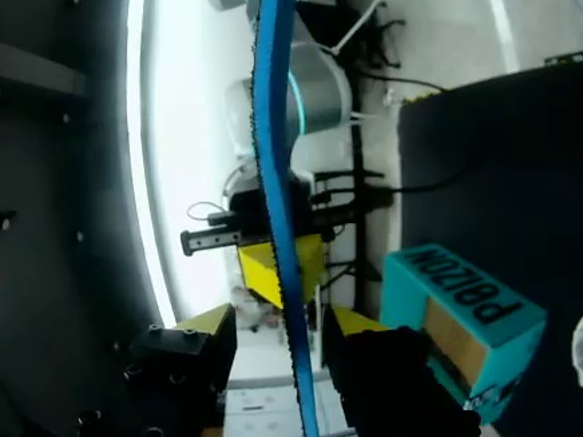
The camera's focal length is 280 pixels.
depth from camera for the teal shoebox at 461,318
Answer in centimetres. Depth: 37.1 centimetres.
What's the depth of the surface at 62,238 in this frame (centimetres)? 218.8 centimetres, roughly.
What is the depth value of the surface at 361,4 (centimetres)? Close to 224.0 centimetres.
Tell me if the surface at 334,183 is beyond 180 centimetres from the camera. Yes.
